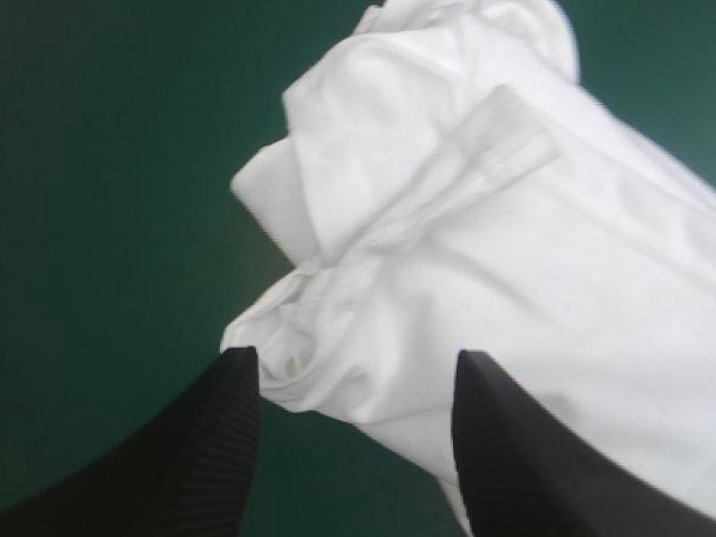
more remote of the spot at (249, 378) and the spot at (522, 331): the spot at (522, 331)
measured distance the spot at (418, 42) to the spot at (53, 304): 25.6 cm
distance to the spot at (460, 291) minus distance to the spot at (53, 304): -11.4 cm
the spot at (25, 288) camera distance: 35.6 cm
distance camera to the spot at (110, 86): 34.6 cm
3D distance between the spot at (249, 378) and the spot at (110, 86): 29.7 cm
